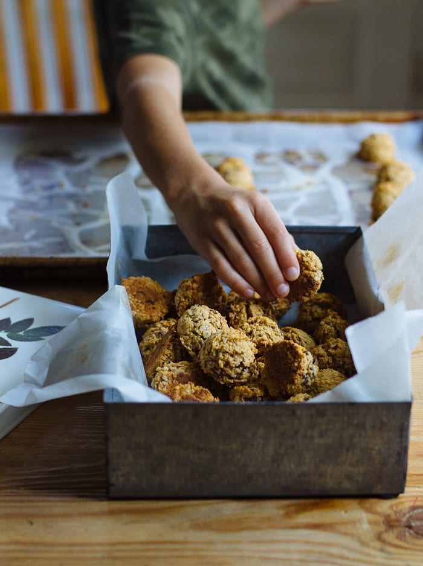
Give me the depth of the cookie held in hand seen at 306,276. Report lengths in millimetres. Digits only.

793

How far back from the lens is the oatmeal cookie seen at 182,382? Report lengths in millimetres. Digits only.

715

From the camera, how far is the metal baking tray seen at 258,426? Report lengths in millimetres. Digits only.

650

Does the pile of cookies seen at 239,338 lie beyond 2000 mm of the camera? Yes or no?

No

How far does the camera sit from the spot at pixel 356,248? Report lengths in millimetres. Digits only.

858

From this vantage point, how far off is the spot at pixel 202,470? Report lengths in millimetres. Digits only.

666

